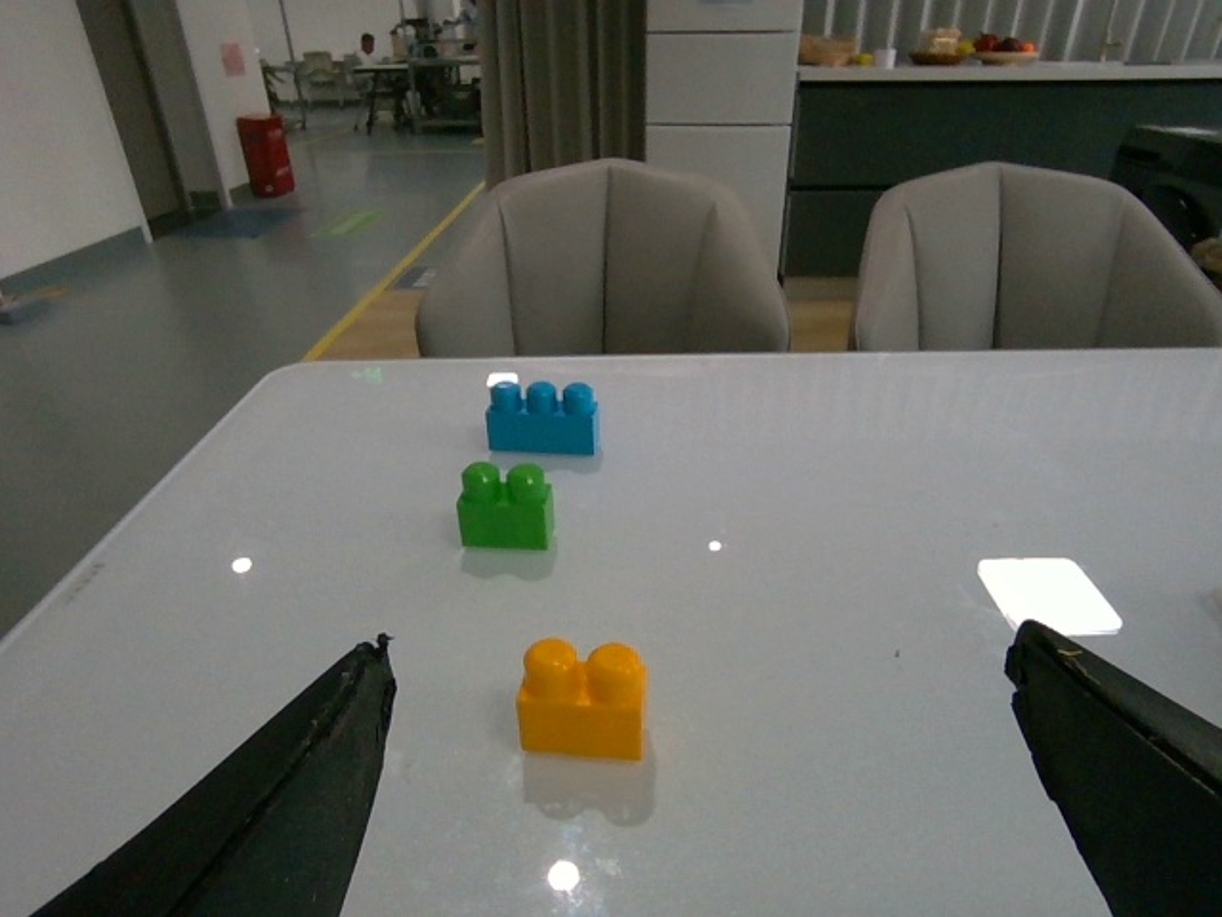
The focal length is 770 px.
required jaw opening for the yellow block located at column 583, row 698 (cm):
6
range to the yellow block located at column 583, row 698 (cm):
38
